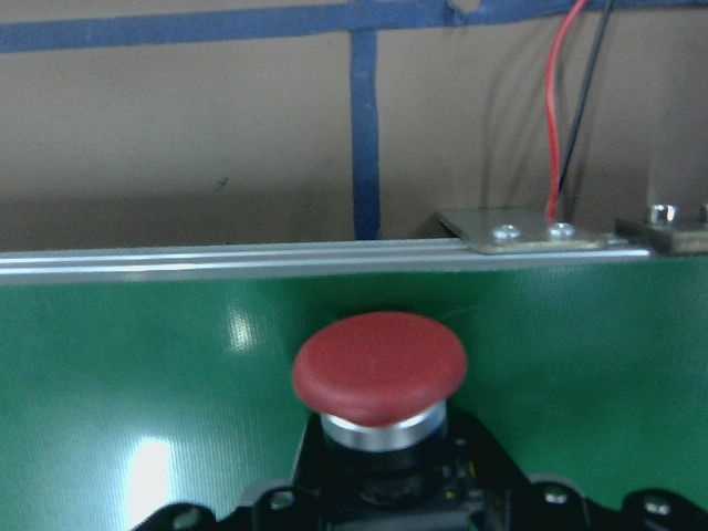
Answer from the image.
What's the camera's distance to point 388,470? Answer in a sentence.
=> The camera sees point 388,470 at a depth of 118 mm.
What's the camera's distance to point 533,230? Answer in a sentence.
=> The camera sees point 533,230 at a depth of 145 mm.
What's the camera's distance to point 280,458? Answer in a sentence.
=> The camera sees point 280,458 at a depth of 150 mm.
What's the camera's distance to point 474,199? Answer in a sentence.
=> The camera sees point 474,199 at a depth of 200 mm.
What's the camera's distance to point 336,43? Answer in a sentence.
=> The camera sees point 336,43 at a depth of 188 mm.
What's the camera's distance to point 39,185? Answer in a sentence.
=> The camera sees point 39,185 at a depth of 202 mm.
